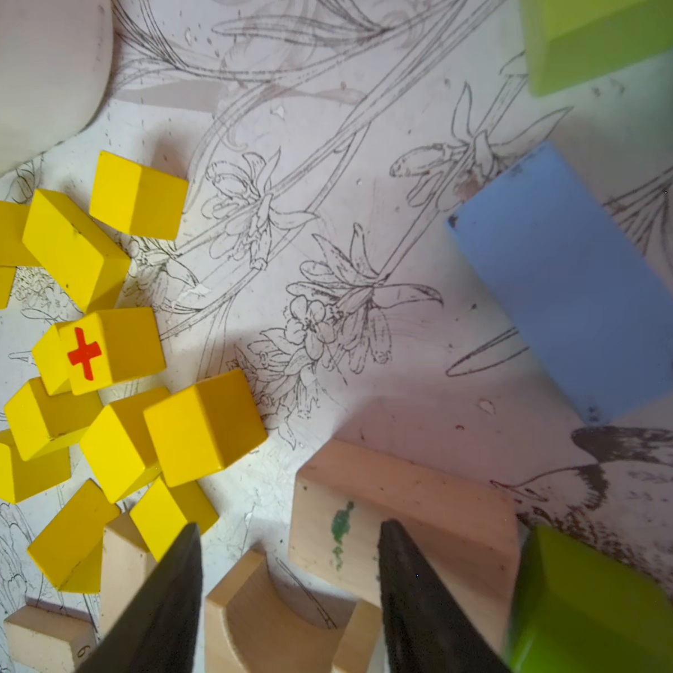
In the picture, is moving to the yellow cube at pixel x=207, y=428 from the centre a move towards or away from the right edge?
away from
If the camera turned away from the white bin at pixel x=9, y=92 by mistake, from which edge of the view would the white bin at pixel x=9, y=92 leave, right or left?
left
